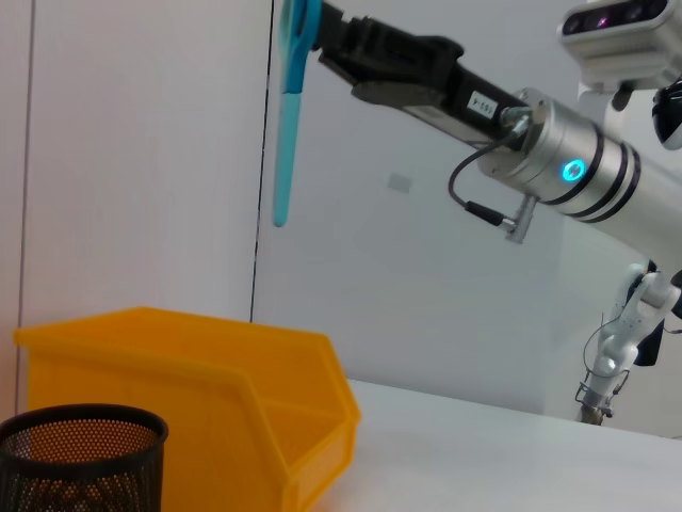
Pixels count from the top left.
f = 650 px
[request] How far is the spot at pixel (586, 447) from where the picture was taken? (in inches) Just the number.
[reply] 25.5
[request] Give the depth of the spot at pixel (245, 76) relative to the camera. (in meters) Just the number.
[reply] 0.829
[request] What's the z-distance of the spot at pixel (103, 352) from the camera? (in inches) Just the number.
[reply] 16.5
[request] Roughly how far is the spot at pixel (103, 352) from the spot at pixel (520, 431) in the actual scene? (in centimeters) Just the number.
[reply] 44.4
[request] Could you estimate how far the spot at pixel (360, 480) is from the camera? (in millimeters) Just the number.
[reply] 529
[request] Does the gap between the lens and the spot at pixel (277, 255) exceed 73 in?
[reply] no
